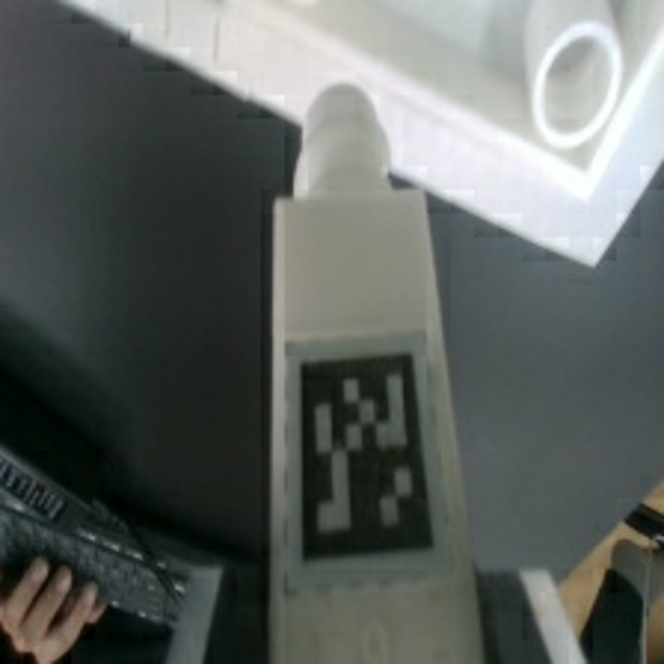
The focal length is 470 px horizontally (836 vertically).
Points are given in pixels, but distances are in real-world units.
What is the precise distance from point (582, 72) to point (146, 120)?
0.212 metres

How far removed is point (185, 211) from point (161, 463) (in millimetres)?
186

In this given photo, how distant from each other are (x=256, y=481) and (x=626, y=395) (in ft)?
0.934

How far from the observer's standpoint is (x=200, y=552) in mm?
479

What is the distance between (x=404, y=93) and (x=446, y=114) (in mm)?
19

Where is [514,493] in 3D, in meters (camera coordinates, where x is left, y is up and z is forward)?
(-0.143, -0.076, 0.378)

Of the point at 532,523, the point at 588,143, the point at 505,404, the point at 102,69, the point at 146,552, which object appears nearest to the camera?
the point at 588,143

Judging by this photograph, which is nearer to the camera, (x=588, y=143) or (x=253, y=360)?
(x=588, y=143)

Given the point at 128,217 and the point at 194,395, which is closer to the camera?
the point at 128,217

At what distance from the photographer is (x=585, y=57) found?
201mm

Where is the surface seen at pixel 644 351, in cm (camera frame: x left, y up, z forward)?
(-19.0, -0.8, 29.0)

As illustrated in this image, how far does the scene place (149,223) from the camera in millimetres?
283

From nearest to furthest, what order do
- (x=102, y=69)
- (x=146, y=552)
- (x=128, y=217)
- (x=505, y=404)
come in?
(x=102, y=69)
(x=128, y=217)
(x=505, y=404)
(x=146, y=552)

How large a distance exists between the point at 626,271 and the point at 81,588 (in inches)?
20.82

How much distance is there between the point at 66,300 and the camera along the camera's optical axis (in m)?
0.324

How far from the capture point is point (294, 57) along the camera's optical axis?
0.194 metres

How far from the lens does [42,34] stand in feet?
0.760

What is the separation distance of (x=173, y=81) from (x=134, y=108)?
0.026 meters

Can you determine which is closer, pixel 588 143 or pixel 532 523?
pixel 588 143

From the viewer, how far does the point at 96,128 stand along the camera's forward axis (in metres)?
0.255

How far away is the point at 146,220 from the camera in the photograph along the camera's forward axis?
28.2 centimetres

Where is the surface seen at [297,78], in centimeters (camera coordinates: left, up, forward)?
(1.6, 5.9, 19.7)

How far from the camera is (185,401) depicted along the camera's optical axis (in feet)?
1.200
